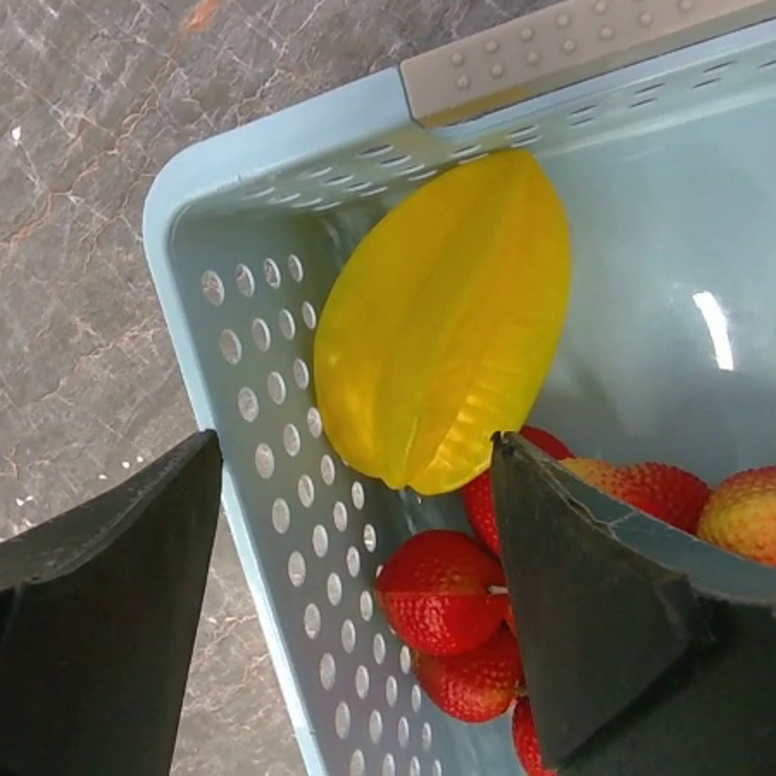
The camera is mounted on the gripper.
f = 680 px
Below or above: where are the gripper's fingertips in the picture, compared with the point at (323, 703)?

The gripper's fingertips appear above the point at (323, 703) in the picture.

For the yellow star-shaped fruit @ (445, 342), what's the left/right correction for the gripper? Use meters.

It comes to 0.023 meters to the right.

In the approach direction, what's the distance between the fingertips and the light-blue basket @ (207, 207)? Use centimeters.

Something like 4.2 centimeters.

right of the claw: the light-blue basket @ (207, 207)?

no

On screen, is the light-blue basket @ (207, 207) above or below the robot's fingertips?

In the photo, the light-blue basket @ (207, 207) is above the robot's fingertips.

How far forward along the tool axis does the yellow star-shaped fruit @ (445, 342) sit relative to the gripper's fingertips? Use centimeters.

About 2.7 centimeters along the axis.

